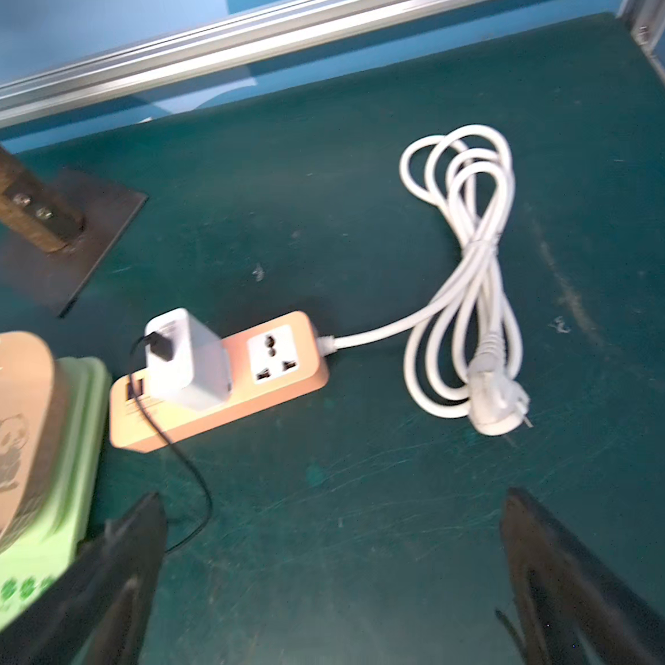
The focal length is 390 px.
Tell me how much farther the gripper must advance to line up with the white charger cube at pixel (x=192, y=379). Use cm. 12.6 centimeters.
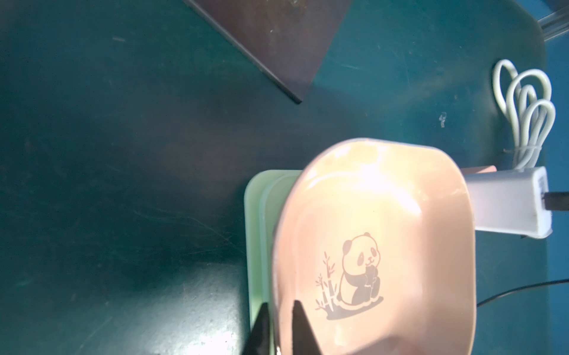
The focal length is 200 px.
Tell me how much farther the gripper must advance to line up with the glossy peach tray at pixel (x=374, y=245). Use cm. 5.5 centimeters.
